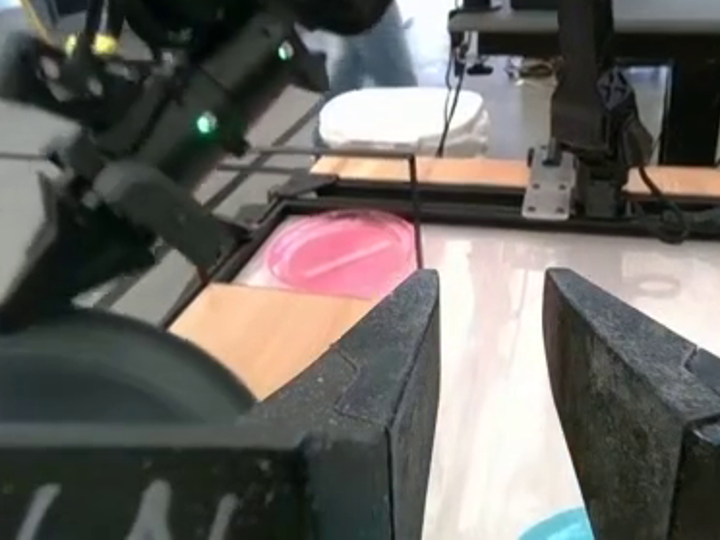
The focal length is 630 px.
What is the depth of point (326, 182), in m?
0.790
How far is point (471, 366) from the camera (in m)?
0.516
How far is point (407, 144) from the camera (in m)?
1.422
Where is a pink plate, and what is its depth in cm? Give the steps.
Position in the image: (341, 252)
Edge pixels: (266, 255), (413, 255)
Size in pixels = 413 - 266 = 147 px
Real size ≈ 15.8 cm
Depth = focal length · real size / size in pixels = 630 · 15.8 / 147 = 67.7 cm
